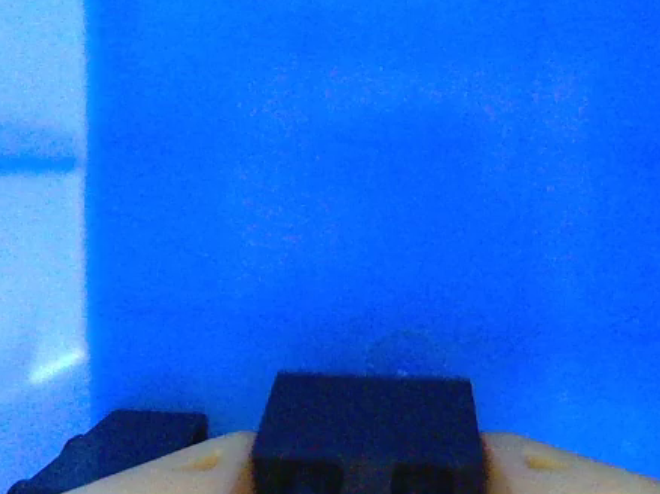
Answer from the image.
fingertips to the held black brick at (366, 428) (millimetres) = 17
